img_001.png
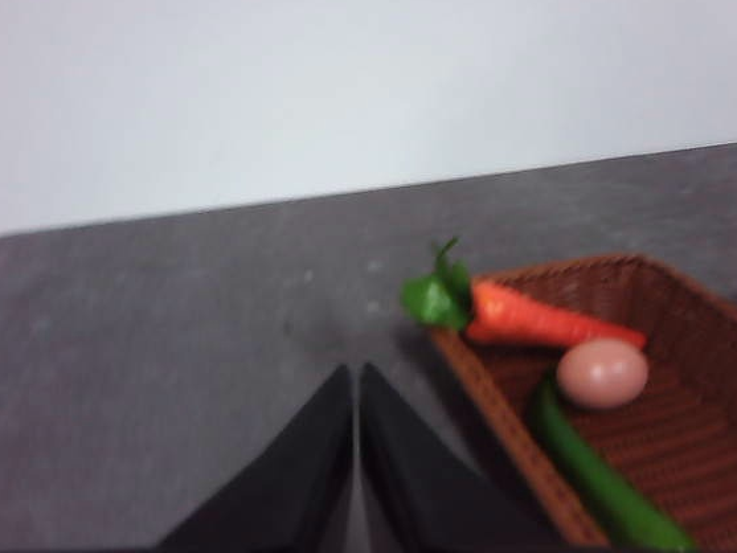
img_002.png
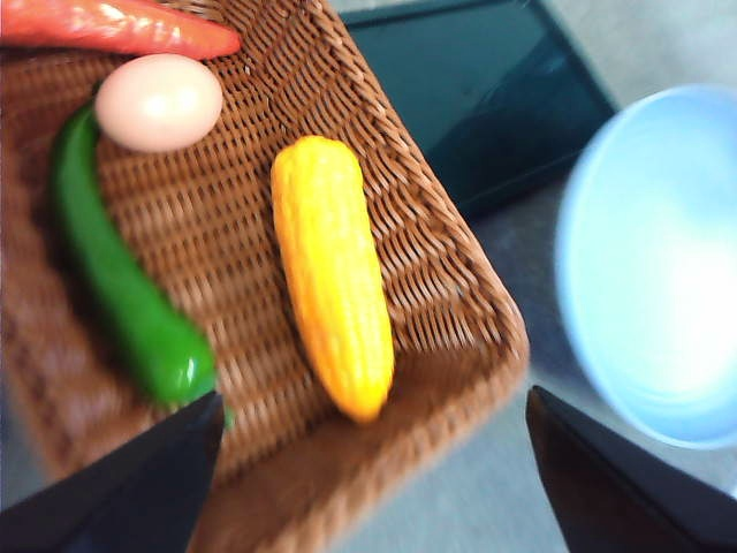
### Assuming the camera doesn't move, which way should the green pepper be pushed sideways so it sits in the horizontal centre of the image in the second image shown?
Right.

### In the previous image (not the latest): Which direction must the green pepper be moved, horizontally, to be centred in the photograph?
Left.

